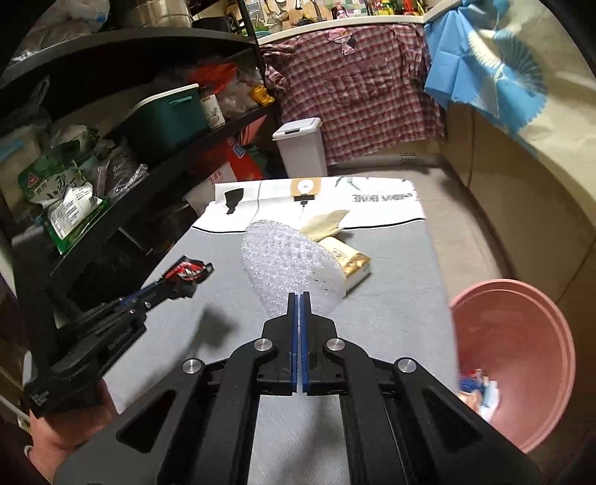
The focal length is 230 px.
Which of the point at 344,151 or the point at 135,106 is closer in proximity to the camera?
the point at 135,106

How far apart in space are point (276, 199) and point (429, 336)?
1.159ft

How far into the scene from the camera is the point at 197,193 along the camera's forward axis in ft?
1.960

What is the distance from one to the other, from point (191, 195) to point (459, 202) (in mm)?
1010

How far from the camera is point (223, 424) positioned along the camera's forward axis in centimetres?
4.2

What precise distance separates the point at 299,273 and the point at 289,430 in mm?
146

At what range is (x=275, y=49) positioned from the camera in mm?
778

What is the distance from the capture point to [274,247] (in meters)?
0.158

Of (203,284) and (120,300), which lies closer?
(120,300)

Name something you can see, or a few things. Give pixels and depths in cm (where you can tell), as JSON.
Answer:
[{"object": "cream paper", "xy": [324, 224], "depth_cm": 31.1}, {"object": "pink basin", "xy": [522, 354]}, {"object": "wrapper", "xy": [189, 271], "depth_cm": 20.7}, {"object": "tissue pack", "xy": [350, 267], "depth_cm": 24.9}, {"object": "white lidded bin", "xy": [302, 149], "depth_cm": 92.7}]

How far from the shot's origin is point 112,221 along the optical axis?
1.003 ft

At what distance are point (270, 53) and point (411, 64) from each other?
63.8cm

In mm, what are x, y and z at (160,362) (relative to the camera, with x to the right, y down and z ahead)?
(-177, 152, 226)

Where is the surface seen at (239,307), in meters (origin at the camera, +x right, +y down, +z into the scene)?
(-0.074, 0.080, 0.277)

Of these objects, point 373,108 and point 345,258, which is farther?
point 373,108

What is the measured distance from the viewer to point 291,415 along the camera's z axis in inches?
6.47

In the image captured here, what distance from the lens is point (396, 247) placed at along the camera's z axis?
28.1 centimetres

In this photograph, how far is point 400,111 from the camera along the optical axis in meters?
0.860
